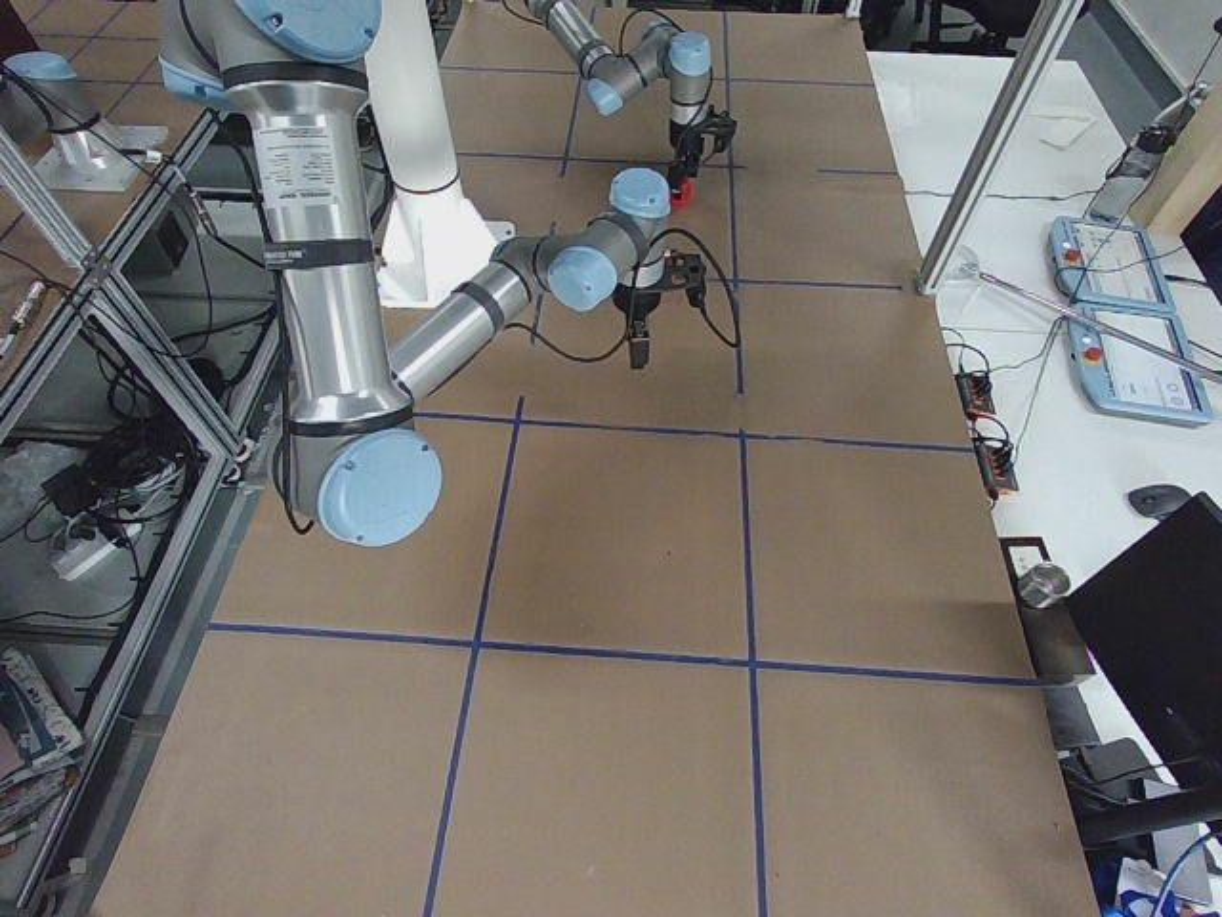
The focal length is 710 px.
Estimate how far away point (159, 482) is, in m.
2.023
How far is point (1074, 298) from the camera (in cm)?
154.9
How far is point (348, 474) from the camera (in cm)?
62.5
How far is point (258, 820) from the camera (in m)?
0.892
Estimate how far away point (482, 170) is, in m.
1.692
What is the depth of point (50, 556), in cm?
188.5
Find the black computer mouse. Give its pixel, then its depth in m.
(1159, 501), 1.257 m
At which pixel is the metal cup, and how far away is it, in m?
(1039, 585), 1.085 m
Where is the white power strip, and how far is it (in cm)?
(77, 560), 186.9 cm
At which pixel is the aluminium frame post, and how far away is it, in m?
(1051, 29), 1.017 m
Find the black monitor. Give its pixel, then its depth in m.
(1148, 627), 0.861 m
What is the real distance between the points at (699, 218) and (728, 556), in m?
0.837
